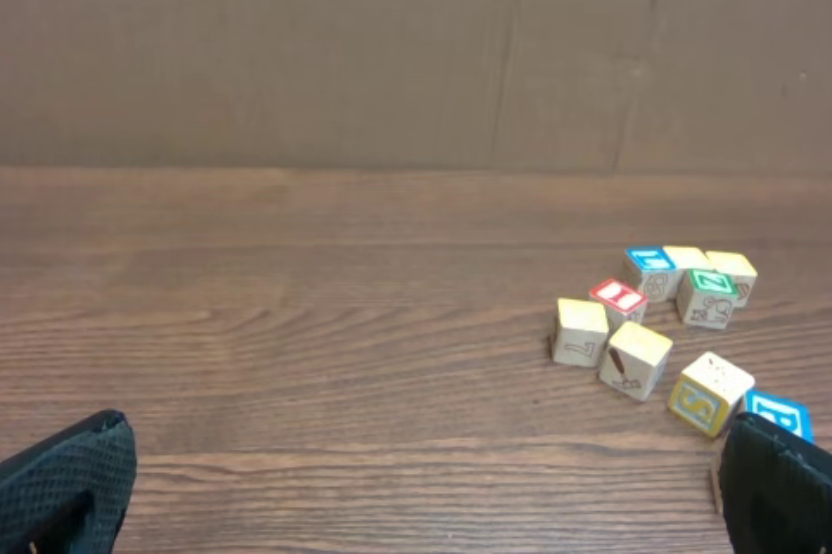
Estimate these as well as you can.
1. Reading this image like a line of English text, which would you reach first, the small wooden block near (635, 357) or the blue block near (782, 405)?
The small wooden block.
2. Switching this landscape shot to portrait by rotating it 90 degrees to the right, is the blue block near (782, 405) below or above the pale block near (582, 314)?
Below.
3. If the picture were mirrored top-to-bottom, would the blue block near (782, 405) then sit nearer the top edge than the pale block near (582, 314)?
Yes.
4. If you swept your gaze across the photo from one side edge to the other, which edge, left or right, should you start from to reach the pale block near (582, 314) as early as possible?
Right.
